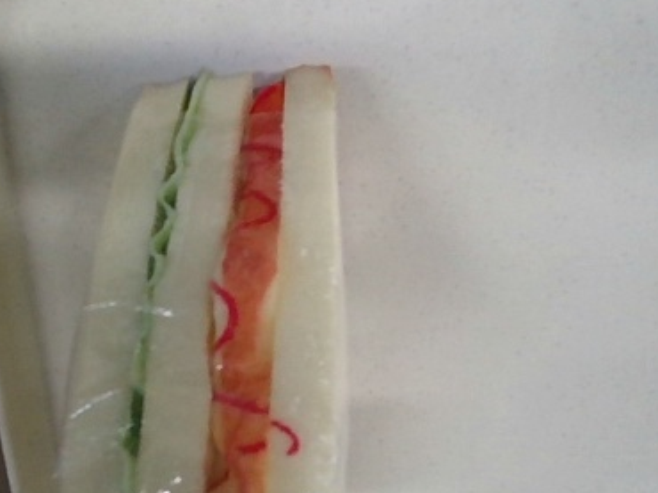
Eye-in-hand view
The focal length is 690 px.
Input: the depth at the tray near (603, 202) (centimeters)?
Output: 18.5 cm
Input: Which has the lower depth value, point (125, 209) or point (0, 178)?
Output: point (125, 209)
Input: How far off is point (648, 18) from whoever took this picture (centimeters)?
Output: 17.1 cm
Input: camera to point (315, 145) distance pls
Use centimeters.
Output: 14.8 cm
